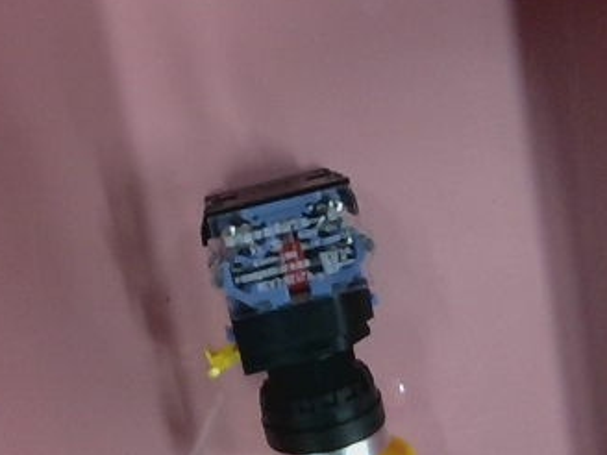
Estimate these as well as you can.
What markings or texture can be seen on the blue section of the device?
It has pale, silvery streaks and shiny spots across it, with a red strip down the middle.

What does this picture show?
It shows a blue and black electrical-looking component with a yellow tab, lying on a pink surface.

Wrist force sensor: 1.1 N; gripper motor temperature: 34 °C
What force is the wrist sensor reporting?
1.1 N

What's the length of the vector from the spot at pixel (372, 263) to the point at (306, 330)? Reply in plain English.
Straight line: 1.5 inches.

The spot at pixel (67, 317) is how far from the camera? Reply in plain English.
Looks like 8.3 inches.

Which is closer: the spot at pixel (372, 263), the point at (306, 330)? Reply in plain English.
The point at (306, 330) is closer to the camera.

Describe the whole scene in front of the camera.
A device with a blue middle section and black parts lies on a plain pinkish surface. A small yellow piece sticks out from its left side, and a ridged black collar near the bottom of the view leads to a silvery part. A darker reddish band runs down the right edge of the view.

